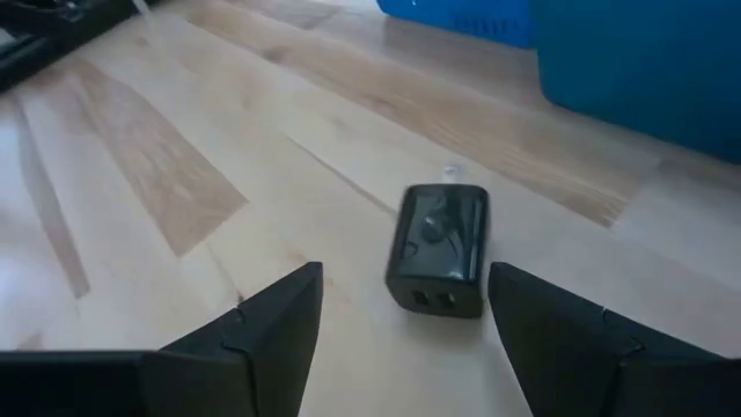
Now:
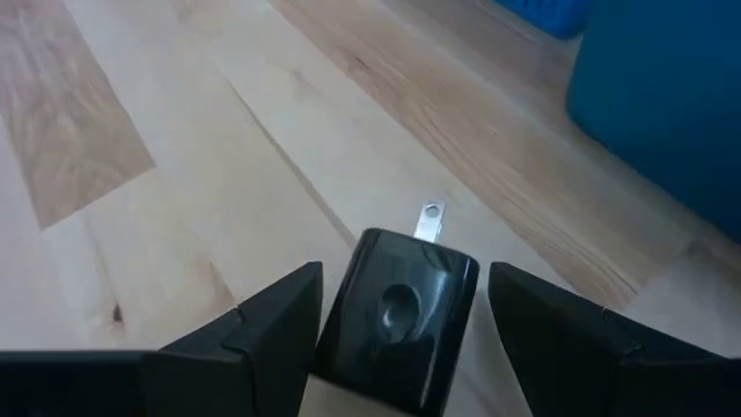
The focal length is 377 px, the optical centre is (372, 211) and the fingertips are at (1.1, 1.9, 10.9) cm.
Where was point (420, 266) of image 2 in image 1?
[447, 200]
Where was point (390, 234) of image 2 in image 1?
[424, 187]
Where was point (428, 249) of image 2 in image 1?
[451, 189]
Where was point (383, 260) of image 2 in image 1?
[423, 202]
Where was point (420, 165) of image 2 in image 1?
[440, 157]
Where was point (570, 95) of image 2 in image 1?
[542, 83]
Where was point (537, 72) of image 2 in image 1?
[515, 75]
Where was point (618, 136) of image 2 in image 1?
[584, 99]
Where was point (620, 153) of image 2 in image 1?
[590, 113]
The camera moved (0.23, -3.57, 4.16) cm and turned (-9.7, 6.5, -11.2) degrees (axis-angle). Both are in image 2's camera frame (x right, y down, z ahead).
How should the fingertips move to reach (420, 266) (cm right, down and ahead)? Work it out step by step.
Match in image 1: (447, 200)
Lens distortion: small
Corrected for the turn = (447, 200) rotated by (9.7, -6.5, 11.2) degrees = (411, 147)
Disparity in y = 147 − 266 = -119 px
Pixels from centre = 147 − 211 = -64 px
Depth = (focal length × move down − pixels from centre × move ahead) / disparity = (377 × (-3.57) − (-64) × 4.16) / (-119) = (-1345.89 − (-266.24)) / (-119) = -1079.65 / (-119) = 9.1 cm
Right of the camera = (x − centre x) × depth / focal length = (420 − 372) × 9.1 / 377 = 1.2 cm
Down from the camera = (y − centre y) × depth / focal length = (266 − 211) × 9.1 / 377 = 1.3 cm
From the fingertips = (right, down, depth) − fingertips = (1.2, 1.3, 9.1) − (1.1, 1.9, 10.9) = (0.1, -0.6, -1.8) cm
Would closing now pinch that exact spot? maybe
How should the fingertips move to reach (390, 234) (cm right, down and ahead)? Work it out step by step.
Match in image 1: (424, 187)
Lens distortion: small
Corrected for the turn = (424, 187) rotated by (9.7, -6.5, 11.2) degrees = (392, 129)
Disparity in y = 129 − 234 = -105 px
Pixels from centre = 129 − 211 = -82 px
Depth = (focal length × move down − pixels from centre × move ahead) / disparity = (377 × (-3.57) − (-82) × 4.16) / (-105) = (-1345.89 − (-341.12)) / (-105) = -1004.77 / (-105) = 9.6 cm
Right of the camera = (x − centre x) × depth / focal length = (390 − 372) × 9.6 / 377 = 0.5 cm
Down from the camera = (y − centre y) × depth / focal length = (234 − 211) × 9.6 / 377 = 0.6 cm
From the fingertips = (right, down, depth) − fingertips = (0.5, 0.6, 9.6) − (1.1, 1.9, 10.9) = (-0.6, -1.3, -1.3) cm
Would closing now pinch that exact spot? maybe
